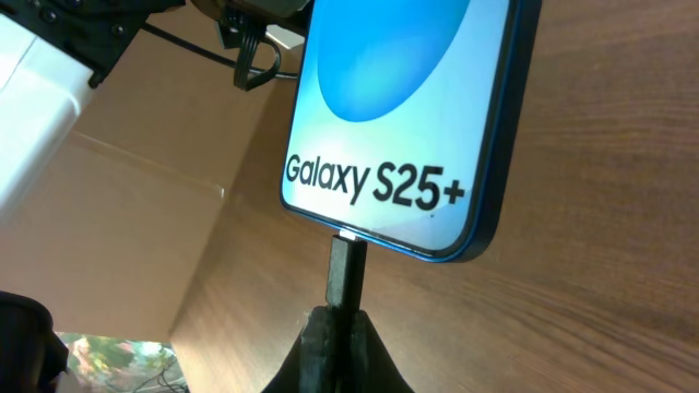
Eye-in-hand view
Question: Estimate depth: the spot at pixel (85, 174). Answer in cm.
Answer: about 73.1 centimetres

Question: Quick one: depth of the spot at pixel (536, 353) in cm?
Answer: about 28.2 centimetres

Question: please estimate depth for the spot at pixel (360, 43)
Answer in cm.
Answer: about 9.5 centimetres

Question: The spot at pixel (460, 71) — depth in cm?
Answer: about 7.2 centimetres

Question: Give me the range from the camera to the spot at pixel (199, 283). Answer in cm.
Answer: about 83.7 centimetres

Question: Give me the depth of the spot at pixel (166, 246). Answer in cm.
Answer: about 83.8 centimetres

Question: how far is the spot at pixel (536, 353) from the spot at pixel (199, 283) in real life
Answer in cm.
Answer: about 75.2 centimetres

